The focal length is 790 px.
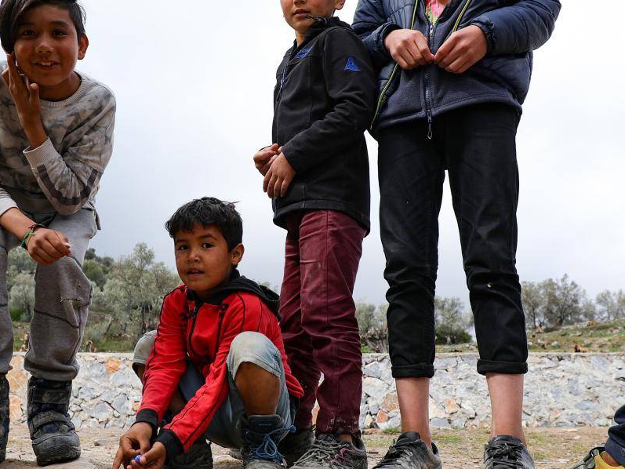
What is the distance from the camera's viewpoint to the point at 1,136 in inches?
122

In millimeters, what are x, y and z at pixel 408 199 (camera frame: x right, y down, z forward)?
(334, -122, 2723)

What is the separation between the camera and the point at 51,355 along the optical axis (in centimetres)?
310

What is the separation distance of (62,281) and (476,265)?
1.59 meters

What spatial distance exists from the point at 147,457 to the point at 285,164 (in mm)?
1099

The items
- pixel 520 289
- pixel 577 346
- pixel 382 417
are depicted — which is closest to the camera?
pixel 520 289

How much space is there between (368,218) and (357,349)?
487 mm

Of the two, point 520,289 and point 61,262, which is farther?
point 61,262

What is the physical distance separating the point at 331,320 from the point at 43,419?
1.26 metres

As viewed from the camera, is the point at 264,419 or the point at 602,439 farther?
the point at 602,439

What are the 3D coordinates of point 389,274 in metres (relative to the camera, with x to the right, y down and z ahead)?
(0.26, 0.13, 2.71)

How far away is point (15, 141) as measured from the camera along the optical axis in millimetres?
3101

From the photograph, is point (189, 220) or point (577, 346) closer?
point (189, 220)

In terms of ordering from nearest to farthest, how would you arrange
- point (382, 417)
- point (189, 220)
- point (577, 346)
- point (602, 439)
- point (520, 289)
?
point (520, 289) < point (189, 220) < point (602, 439) < point (382, 417) < point (577, 346)

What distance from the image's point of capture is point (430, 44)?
279 centimetres

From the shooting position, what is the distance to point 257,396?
9.08ft

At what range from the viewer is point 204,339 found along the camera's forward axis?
2.99m

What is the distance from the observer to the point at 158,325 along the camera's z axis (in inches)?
120

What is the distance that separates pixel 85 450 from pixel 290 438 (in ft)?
4.25

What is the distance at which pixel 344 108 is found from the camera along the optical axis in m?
2.84

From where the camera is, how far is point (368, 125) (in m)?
2.92

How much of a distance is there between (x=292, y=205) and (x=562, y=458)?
2.37 metres

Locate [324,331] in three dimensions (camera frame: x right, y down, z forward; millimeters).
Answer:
(42, 338, 2795)
